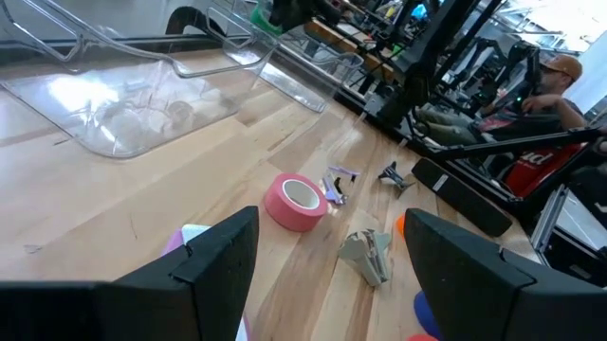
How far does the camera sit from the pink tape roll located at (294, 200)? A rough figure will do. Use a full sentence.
From where the picture was taken, the pink tape roll located at (294, 200) is about 13 inches away.
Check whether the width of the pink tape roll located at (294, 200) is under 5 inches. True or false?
True
